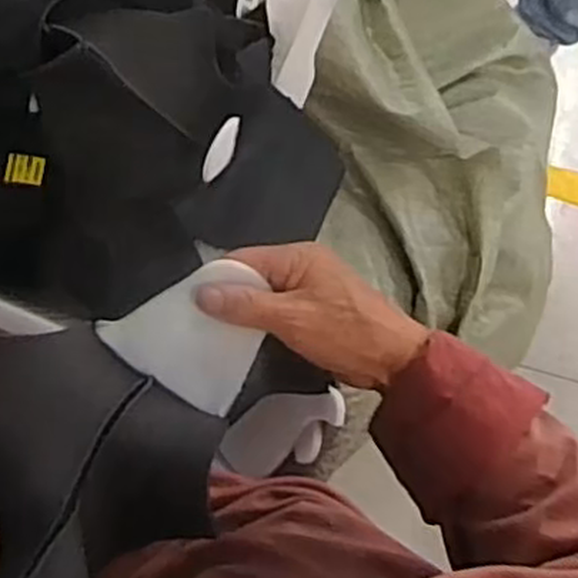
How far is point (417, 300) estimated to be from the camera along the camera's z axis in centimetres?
82.8

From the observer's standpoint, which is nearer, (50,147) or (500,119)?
(50,147)

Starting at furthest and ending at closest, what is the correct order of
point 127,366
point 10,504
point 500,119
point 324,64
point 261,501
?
1. point 500,119
2. point 324,64
3. point 261,501
4. point 127,366
5. point 10,504

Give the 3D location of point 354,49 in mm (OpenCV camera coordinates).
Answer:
(62, -229, 806)

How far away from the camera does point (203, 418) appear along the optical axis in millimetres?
474

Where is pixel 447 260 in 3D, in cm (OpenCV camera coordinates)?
(15.8, -2.9, 86.2)

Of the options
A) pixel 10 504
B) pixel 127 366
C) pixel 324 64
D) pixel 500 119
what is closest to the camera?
pixel 10 504

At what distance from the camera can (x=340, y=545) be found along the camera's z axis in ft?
1.869

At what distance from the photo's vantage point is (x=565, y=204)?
4.455ft

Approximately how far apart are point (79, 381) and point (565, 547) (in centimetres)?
27.3

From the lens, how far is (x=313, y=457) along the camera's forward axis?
0.765m

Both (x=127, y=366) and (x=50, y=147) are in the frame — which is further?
(x=50, y=147)

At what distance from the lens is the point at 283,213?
65.0cm

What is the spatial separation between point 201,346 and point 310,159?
0.210m

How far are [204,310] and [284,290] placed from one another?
4.9 centimetres

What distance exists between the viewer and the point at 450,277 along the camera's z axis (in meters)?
0.862

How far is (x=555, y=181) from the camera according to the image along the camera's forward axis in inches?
55.03

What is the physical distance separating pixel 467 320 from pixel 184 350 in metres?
0.429

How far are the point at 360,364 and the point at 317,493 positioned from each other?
196mm

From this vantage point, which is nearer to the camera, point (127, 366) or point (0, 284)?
point (127, 366)

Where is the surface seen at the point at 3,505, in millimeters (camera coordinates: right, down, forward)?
(-152, 116, 439)

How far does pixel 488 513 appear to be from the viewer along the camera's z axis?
485mm

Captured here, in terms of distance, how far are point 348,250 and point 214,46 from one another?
0.809 feet
